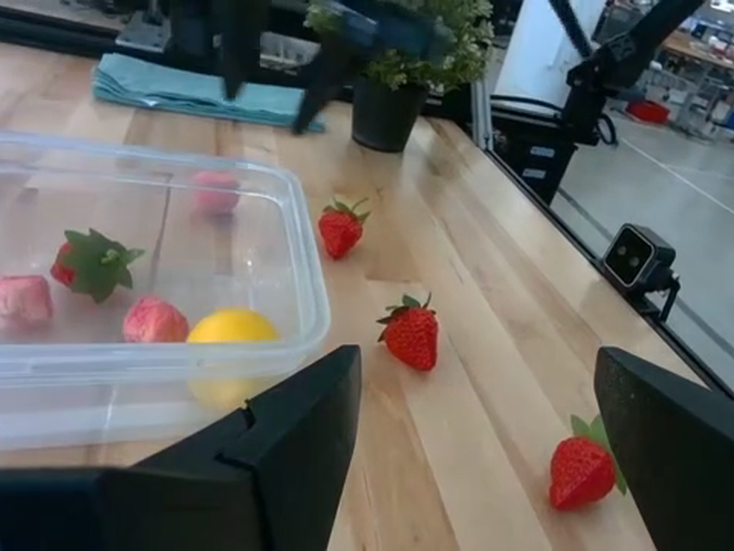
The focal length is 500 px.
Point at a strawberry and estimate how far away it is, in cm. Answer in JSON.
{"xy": [92, 262], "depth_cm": 26.4}
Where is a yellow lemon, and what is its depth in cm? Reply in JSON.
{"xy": [233, 331], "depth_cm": 22.5}
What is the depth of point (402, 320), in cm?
29.2
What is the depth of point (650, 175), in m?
3.452
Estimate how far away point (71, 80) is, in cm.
50.0
